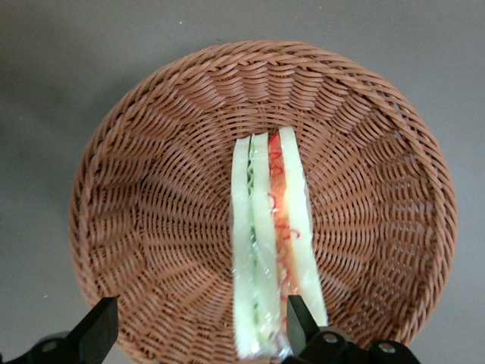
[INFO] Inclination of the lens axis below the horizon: 81°
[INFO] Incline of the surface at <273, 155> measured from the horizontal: 43°
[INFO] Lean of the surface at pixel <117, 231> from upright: 32°
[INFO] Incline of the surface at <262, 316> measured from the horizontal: 18°
